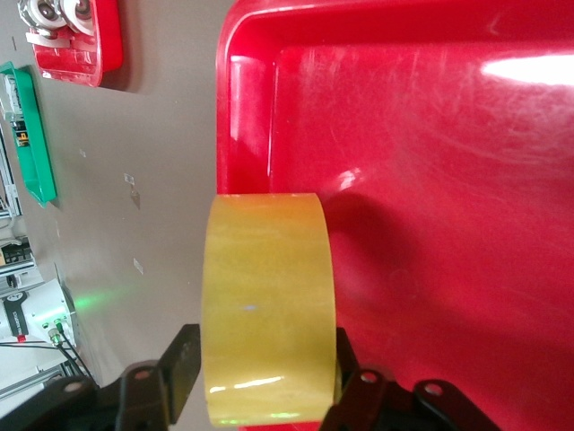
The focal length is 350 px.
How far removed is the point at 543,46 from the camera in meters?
0.119

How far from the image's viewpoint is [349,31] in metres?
0.161

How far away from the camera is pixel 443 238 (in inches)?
6.35

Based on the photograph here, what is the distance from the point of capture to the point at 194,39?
0.910ft

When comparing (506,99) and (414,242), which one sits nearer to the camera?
(506,99)

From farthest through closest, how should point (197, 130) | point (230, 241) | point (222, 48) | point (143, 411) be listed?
point (197, 130), point (222, 48), point (230, 241), point (143, 411)

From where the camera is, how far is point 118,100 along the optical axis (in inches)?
16.56

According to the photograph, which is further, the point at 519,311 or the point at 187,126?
the point at 187,126

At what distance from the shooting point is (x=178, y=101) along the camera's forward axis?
0.318 meters

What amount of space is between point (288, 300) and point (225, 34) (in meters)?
0.156

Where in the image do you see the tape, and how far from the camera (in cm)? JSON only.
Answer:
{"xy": [270, 296], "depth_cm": 12.7}

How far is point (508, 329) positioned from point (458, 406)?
0.226 ft

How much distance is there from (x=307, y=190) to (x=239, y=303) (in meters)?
0.110

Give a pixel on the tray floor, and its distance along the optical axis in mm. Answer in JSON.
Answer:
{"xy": [430, 224], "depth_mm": 164}

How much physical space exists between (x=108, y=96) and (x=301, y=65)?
1.153 ft

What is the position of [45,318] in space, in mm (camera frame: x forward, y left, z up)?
(1012, 718, -298)

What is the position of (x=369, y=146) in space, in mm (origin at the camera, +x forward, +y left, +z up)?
(180, -41, 36)

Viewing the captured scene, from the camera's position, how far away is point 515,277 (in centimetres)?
14.2

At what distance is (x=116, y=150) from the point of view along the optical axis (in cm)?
46.7
